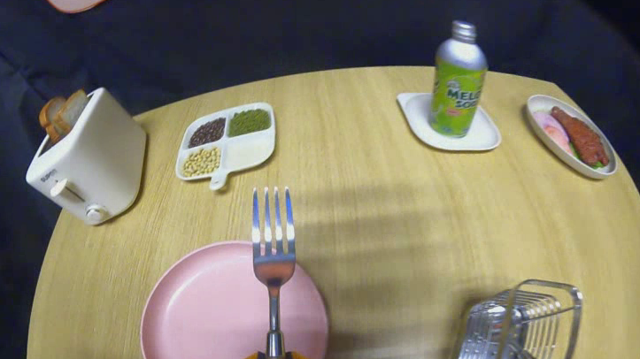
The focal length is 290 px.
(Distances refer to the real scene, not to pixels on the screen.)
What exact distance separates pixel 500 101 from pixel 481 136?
0.554 feet

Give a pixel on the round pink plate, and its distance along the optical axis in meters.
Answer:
(206, 316), 0.256 meters

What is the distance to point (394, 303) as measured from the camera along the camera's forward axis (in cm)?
25.1

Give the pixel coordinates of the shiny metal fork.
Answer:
(273, 250)

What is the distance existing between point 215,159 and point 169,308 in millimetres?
247

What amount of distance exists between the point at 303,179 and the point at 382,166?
10.6 cm

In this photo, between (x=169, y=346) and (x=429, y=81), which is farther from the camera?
(x=429, y=81)

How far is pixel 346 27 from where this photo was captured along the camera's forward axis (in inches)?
21.97

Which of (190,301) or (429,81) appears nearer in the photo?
(190,301)

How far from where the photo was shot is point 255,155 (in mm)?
403

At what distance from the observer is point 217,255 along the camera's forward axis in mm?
292

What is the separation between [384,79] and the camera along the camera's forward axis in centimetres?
53.6

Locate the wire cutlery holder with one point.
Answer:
[515,340]

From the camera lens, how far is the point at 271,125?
43.8 centimetres

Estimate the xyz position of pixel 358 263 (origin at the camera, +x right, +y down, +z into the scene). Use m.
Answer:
(0.042, 0.098, 0.286)

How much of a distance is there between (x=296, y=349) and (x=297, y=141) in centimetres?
32.0

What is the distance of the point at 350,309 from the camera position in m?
0.253

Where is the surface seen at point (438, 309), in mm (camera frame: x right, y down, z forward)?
(122, 137, 240)

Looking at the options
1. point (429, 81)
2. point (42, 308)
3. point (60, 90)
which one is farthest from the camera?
point (60, 90)

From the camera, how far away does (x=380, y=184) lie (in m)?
0.355
